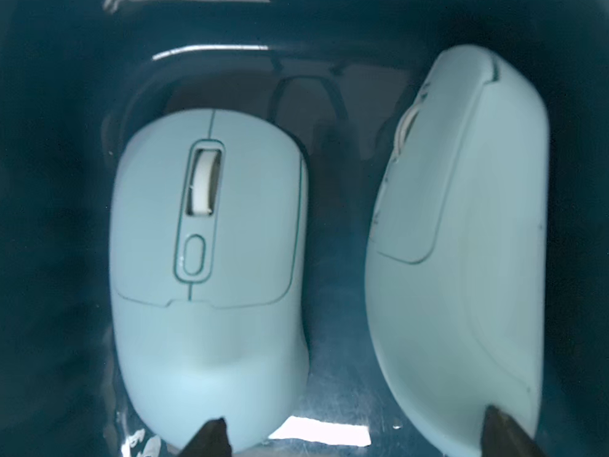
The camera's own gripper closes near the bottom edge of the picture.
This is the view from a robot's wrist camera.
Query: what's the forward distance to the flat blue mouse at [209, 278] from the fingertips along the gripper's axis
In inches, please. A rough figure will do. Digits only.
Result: 1
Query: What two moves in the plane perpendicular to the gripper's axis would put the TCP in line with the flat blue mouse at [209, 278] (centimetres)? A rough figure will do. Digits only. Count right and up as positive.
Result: -4, 2
